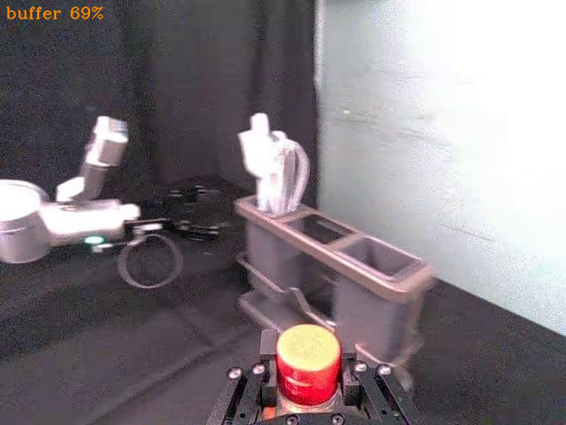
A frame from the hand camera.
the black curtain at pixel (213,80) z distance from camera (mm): 898
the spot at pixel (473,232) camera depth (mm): 803
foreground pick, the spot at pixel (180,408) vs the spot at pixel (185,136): spot at pixel (180,408)
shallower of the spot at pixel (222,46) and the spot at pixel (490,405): spot at pixel (490,405)
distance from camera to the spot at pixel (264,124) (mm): 419
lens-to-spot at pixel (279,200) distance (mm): 399
